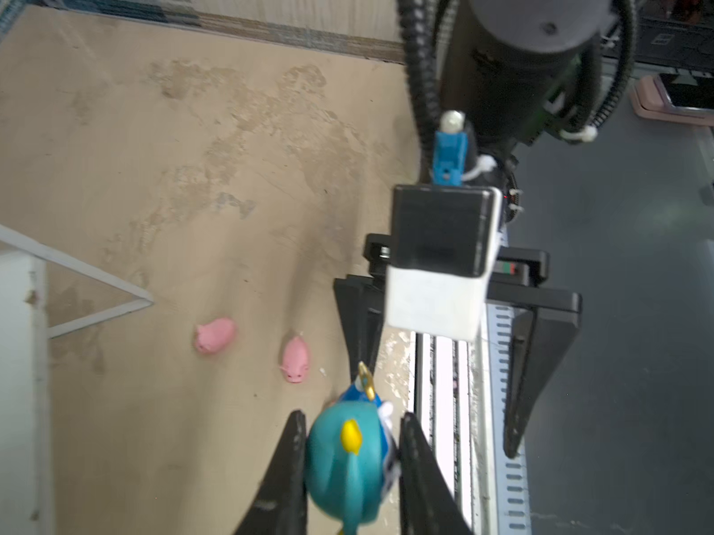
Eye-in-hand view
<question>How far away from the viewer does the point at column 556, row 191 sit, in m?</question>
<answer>The camera is 0.477 metres from the point at column 556, row 191.</answer>
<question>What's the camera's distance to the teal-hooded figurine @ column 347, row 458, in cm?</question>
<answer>7.9 centimetres from the camera.</answer>
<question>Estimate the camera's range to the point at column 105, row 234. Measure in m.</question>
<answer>0.414 metres, roughly.</answer>
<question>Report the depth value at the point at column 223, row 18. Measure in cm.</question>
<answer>Close to 57.4 centimetres.</answer>
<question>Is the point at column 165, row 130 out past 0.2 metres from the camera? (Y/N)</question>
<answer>Y</answer>
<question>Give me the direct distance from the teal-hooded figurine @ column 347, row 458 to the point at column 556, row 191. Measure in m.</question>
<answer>The distance is about 0.541 metres.</answer>
